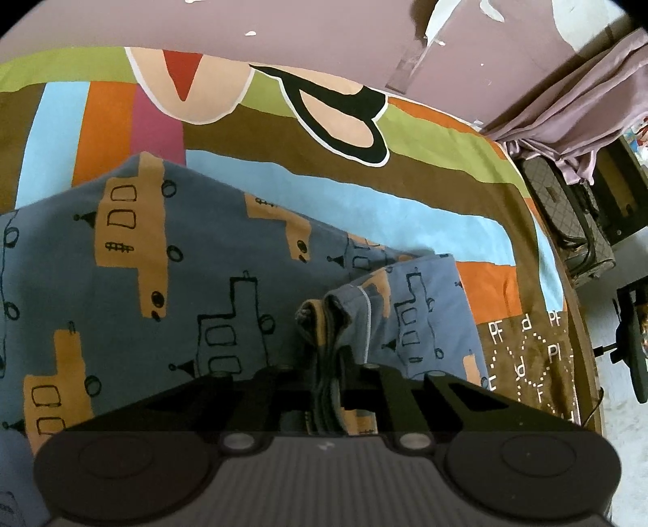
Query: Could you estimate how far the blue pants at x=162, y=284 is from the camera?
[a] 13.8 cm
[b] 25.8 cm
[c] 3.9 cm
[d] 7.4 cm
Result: [a]
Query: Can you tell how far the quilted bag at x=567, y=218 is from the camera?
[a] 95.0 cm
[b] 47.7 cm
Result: [b]
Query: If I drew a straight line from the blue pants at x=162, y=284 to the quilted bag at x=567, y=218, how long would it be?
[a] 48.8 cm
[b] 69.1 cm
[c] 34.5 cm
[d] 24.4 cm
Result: [b]
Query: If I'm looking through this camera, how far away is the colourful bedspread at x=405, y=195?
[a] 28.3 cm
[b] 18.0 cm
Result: [a]
